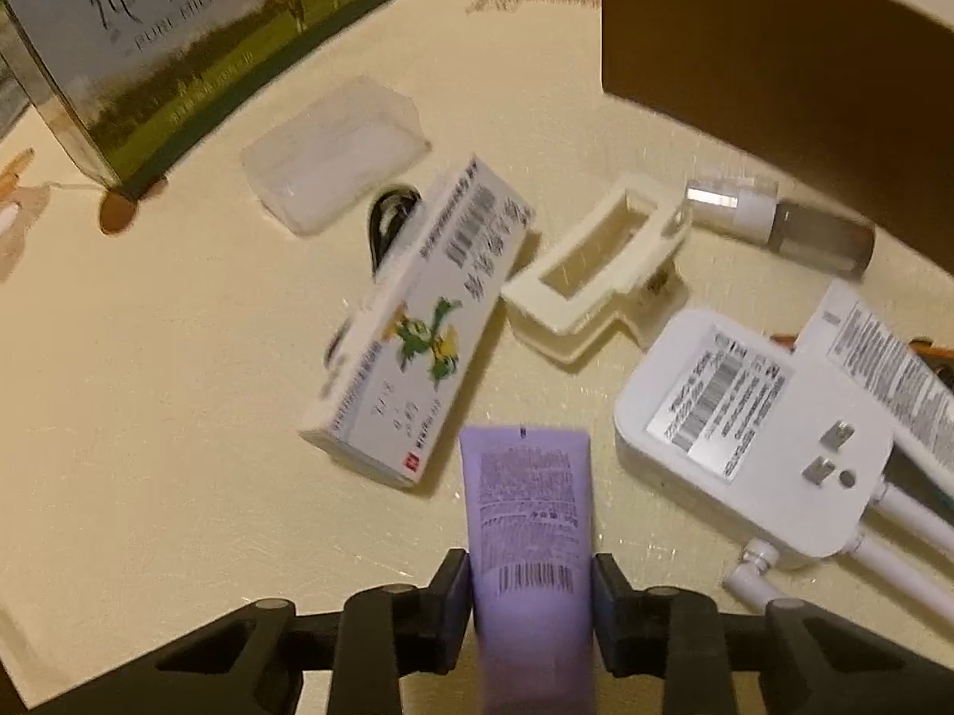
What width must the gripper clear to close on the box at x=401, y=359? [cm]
4.3cm.

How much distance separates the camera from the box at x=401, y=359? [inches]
7.4in.

